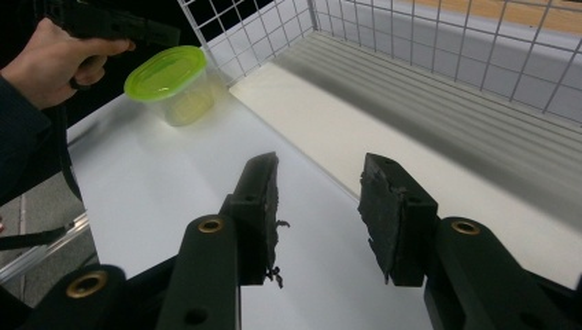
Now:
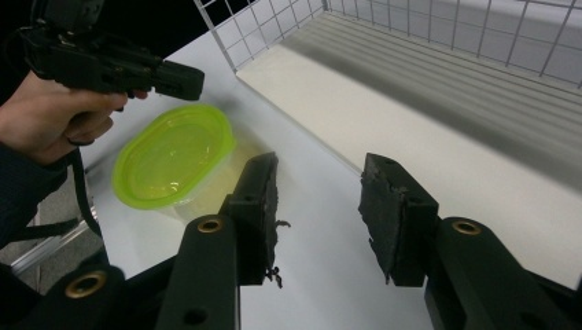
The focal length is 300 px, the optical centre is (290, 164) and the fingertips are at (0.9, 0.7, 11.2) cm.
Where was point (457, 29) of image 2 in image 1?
[436, 53]
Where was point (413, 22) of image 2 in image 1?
[397, 45]
